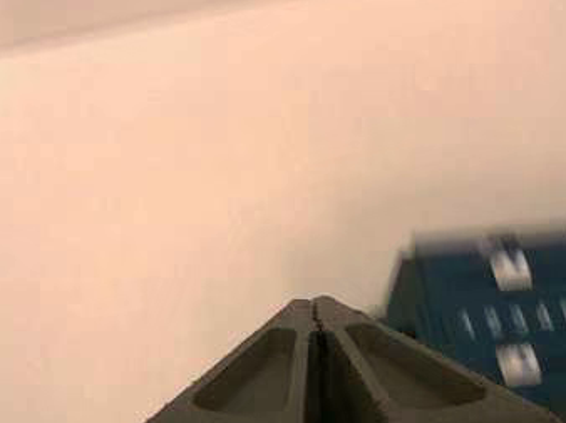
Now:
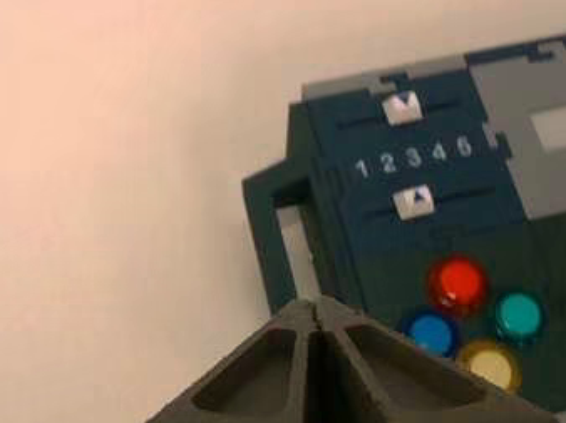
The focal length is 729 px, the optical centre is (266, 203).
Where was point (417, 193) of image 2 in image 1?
[521, 351]
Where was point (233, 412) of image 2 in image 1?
on the gripper
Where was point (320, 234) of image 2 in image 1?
hidden
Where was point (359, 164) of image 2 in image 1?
[463, 315]
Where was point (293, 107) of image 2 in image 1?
[402, 251]
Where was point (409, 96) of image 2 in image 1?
[516, 254]
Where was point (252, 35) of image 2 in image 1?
[359, 179]
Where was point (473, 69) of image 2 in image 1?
out of view
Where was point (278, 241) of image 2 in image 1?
hidden
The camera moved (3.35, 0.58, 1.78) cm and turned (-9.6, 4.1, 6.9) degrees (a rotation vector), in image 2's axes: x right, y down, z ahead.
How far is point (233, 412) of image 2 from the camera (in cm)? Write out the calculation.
Same point in image 1: it moves with the camera, so can't triangulate
Depth ≈ 8.9 cm
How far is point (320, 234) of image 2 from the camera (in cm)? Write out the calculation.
Same point in image 1: hidden, so can't triangulate
Depth ≈ 39.9 cm
